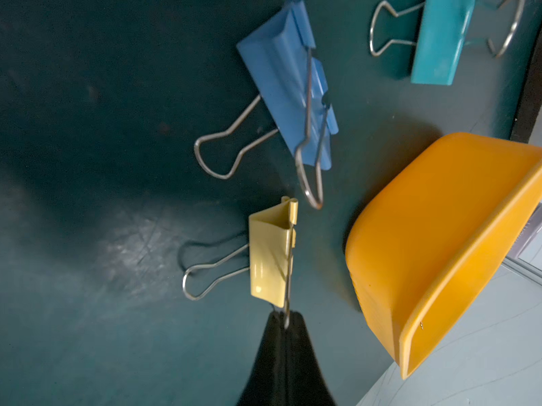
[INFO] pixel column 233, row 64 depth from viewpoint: 78 millimeters
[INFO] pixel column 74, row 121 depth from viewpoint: 66 millimeters
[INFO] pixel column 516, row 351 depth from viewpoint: 534 millimeters
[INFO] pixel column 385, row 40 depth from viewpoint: 103 millimeters
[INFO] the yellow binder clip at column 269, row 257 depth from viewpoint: 104 millimeters
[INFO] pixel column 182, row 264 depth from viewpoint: 106 millimeters
